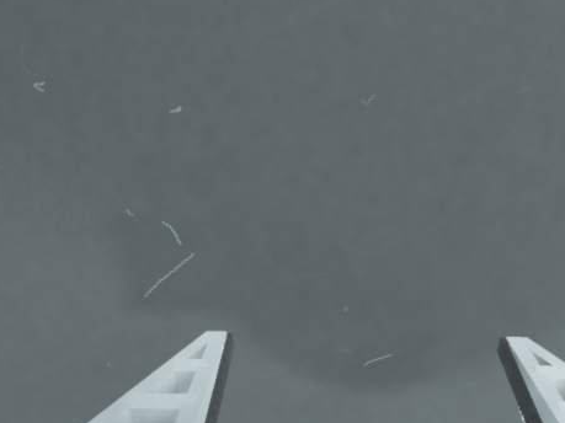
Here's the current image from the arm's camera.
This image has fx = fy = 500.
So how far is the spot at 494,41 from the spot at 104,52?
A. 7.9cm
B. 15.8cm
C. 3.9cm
A
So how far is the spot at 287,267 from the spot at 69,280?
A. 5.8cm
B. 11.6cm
A
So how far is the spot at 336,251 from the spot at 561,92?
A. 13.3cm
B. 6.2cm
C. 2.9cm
B
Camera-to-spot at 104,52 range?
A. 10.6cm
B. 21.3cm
A
